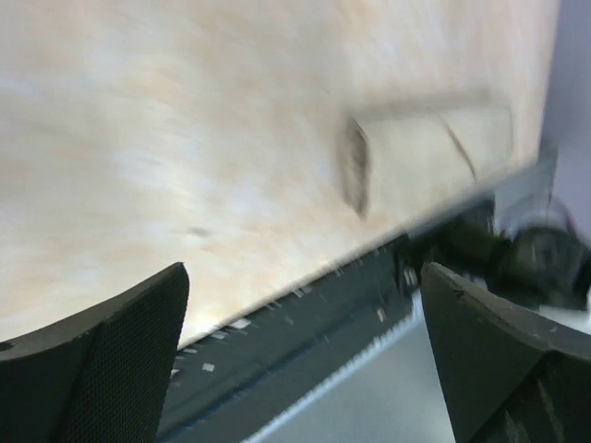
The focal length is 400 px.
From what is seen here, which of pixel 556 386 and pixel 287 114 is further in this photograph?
pixel 287 114

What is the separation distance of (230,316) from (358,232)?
0.466 ft

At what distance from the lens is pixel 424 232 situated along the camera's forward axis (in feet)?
1.430

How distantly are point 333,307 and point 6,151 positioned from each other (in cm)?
27.8

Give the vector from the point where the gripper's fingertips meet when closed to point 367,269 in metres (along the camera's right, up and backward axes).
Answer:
(0.068, -0.028, -0.243)

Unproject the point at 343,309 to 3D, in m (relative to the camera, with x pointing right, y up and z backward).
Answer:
(0.046, -0.085, -0.384)

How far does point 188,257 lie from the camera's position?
0.269 m

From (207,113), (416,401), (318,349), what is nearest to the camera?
(207,113)

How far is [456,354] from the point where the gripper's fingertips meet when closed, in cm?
5.9

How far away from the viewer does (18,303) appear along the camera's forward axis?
214mm

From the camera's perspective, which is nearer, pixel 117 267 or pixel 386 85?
pixel 117 267

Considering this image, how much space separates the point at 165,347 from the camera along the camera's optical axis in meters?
0.124

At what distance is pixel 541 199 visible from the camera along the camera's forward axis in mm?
636

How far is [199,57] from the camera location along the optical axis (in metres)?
0.237

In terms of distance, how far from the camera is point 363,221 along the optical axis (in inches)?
14.63

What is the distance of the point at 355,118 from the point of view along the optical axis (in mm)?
329

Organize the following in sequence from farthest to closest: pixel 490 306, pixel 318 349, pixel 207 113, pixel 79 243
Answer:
pixel 318 349
pixel 207 113
pixel 79 243
pixel 490 306

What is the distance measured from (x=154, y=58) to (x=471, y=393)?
0.219 metres

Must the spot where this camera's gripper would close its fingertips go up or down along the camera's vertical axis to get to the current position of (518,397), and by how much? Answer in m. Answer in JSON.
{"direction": "down", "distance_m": 0.017}

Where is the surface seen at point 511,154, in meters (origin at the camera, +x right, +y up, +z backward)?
(0.289, 0.090, -0.525)

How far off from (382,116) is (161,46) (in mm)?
198

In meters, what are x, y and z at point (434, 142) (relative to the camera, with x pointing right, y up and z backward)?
(0.144, 0.082, -0.410)

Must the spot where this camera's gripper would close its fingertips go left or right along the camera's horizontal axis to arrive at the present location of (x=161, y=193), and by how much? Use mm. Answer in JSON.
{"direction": "left", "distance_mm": 86}

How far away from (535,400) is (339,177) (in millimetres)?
271

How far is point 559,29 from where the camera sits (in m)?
0.567

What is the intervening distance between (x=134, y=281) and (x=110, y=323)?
171 mm

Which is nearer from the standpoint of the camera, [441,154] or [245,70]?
[245,70]
